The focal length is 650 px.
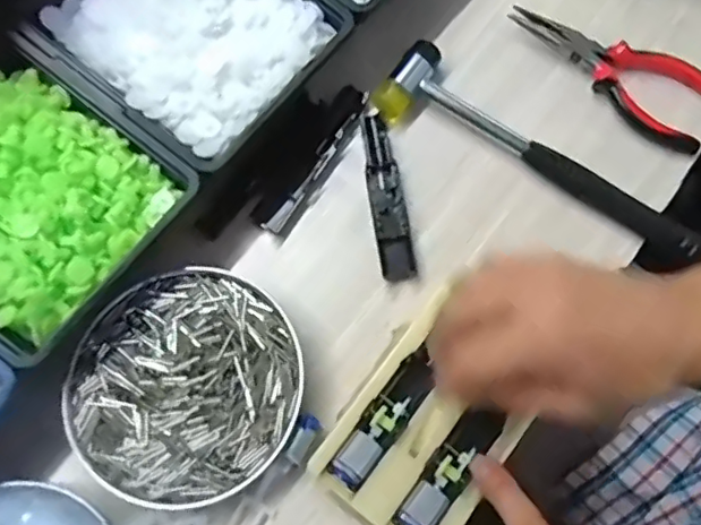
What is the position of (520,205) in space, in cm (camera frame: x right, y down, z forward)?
(11.3, -3.8, 42.2)

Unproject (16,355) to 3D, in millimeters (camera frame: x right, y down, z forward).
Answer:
(-180, 50, 367)

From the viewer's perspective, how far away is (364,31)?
0.501 meters

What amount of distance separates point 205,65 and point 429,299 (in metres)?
0.202

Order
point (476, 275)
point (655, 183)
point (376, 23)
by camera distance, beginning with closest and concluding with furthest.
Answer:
point (476, 275)
point (655, 183)
point (376, 23)

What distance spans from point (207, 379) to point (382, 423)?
0.345 ft

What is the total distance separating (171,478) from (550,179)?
299 millimetres

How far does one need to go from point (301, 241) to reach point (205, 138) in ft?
0.295

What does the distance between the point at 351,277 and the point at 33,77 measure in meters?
0.231

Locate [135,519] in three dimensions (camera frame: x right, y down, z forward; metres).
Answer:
(-0.121, 0.146, 0.381)

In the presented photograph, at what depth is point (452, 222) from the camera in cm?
42.3

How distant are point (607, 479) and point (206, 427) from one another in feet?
0.967

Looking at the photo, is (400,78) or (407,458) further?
(400,78)

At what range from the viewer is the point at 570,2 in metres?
0.480

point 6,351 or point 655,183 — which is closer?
point 6,351

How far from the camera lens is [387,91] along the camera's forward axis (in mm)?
443

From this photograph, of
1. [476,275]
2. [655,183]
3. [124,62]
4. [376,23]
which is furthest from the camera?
[376,23]

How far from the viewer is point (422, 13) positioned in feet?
1.652

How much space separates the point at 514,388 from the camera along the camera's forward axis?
0.309 m

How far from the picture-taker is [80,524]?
374 millimetres

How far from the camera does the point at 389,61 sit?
0.505 meters

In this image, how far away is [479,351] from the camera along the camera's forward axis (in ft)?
1.000

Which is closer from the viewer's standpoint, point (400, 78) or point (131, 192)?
point (131, 192)
